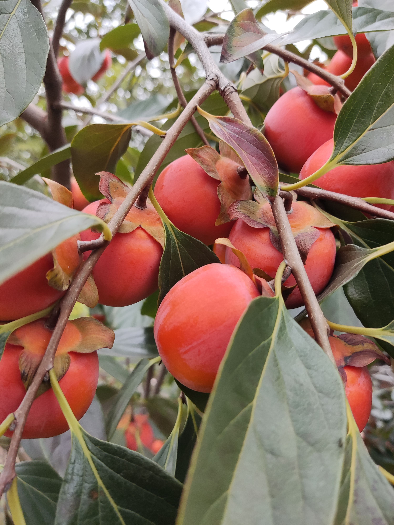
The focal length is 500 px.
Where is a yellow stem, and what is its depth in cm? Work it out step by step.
Position in the image: (312, 176)
Edges: (286, 190), (336, 163)
Apparent span = √((336 - 286)² + (190 - 163)²) = 57 px
Actual span ≈ 3.3 cm
Distance from the camera = focal length × actual span / apparent span = 500 × 3.3 / 57 = 28.9 cm
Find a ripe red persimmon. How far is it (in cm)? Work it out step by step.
Position in the image: (201, 322)
Edges: (176, 378), (226, 264)
Apparent span = √((226 - 176)² + (378 - 264)²) = 124 px
Actual span ≈ 6.0 cm
Distance from the camera = focal length × actual span / apparent span = 500 × 6.0 / 124 = 24.2 cm
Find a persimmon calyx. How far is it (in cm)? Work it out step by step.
Position in the image: (296, 221)
Edges: (230, 206), (334, 226)
Apparent span = √((334 - 230)² + (226 - 206)²) = 106 px
Actual span ≈ 6.0 cm
Distance from the camera = focal length × actual span / apparent span = 500 × 6.0 / 106 = 28.3 cm
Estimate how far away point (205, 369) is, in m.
0.242
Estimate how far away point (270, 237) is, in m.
0.279
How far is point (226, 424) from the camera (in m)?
0.195
